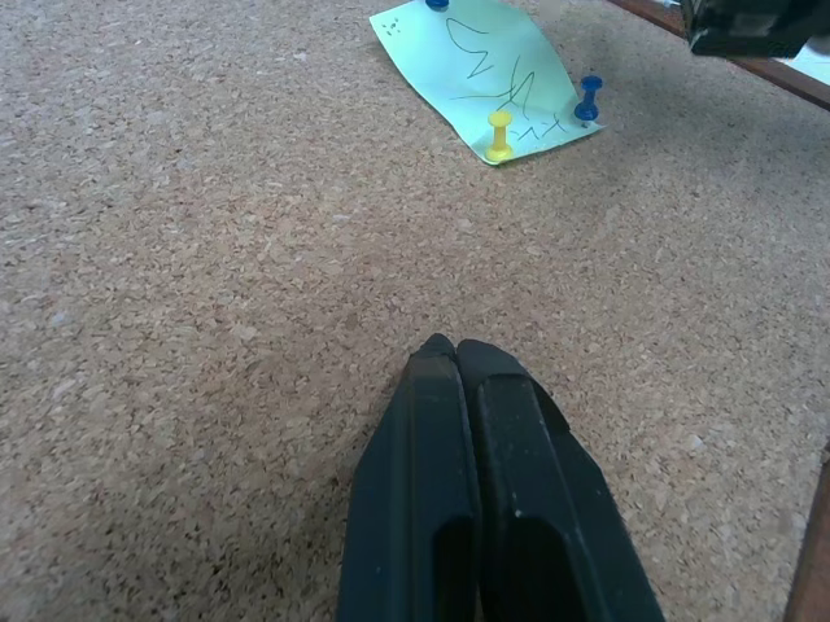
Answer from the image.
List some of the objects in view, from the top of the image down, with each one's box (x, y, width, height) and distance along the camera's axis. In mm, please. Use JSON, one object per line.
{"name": "light green paper note", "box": [370, 0, 232, 163], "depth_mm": 173}
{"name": "blue push pin", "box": [575, 75, 28, 52], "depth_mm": 166}
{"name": "yellow push pin", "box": [485, 110, 29, 52], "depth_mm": 149}

